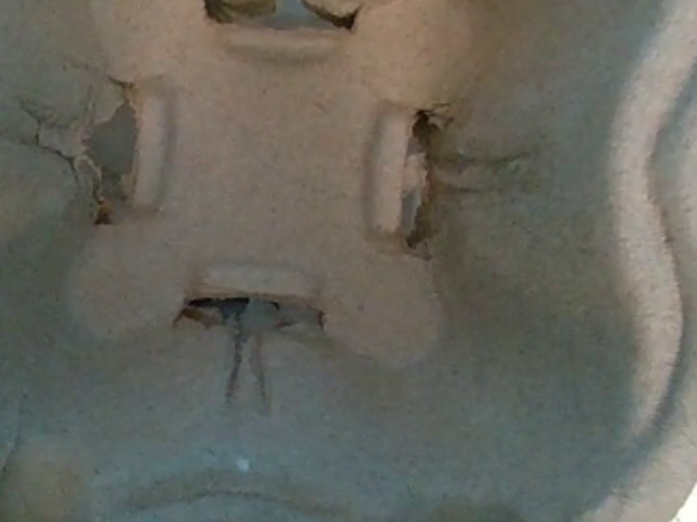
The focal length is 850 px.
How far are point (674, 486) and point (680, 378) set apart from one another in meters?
0.01

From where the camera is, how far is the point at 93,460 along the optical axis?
0.09m

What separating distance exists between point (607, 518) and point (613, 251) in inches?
1.14

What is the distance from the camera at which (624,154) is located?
0.10 metres

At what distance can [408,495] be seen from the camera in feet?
0.30

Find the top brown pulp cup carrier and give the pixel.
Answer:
(281, 165)

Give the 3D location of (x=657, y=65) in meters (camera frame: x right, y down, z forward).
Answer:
(0.033, -0.021, 0.098)

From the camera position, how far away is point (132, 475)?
0.09 m

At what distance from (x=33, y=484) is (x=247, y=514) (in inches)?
0.95

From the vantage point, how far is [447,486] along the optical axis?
0.10 meters

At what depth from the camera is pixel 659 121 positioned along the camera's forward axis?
9.7cm

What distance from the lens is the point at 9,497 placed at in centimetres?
8.8

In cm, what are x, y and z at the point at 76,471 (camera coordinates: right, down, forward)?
(-2.9, 2.3, 8.8)

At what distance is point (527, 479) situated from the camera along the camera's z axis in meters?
0.10

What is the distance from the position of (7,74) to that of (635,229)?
7.7 cm
